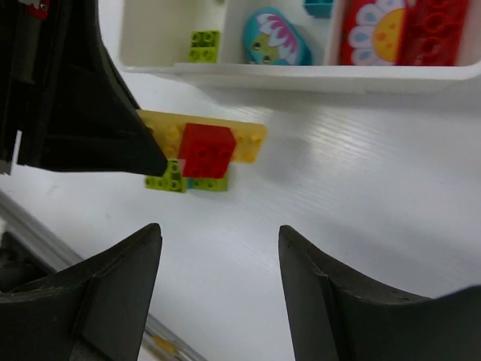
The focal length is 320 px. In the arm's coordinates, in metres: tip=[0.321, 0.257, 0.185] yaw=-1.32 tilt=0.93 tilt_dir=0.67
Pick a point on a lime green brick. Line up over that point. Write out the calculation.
Lime green brick: pixel (206, 184)
Going straight down, the gripper lands at: (311, 204)
Gap right in the picture ≈ -0.101 m
Gap up in the picture ≈ 0.017 m
Picture right, in the arm's axes = (cos(yaw), sin(yaw)) = (cos(-1.32), sin(-1.32)) = (0.248, -0.969)
Picture up, in the arm's axes = (-sin(yaw), cos(yaw)) = (0.969, 0.248)
Move = gap right * picture right + gap up * picture up = -0.101 * (0.248, -0.969) + 0.017 * (0.969, 0.248) = (-0.009, 0.102) m
Target = tip + move = (0.321, 0.257) + (-0.009, 0.102) = (0.312, 0.359) m
Length of the move = sqrt((-0.009)^2 + 0.102^2) = 0.102 m
Lined up before moving (within 0.02 m)? 0.102 >= 0.02, so no
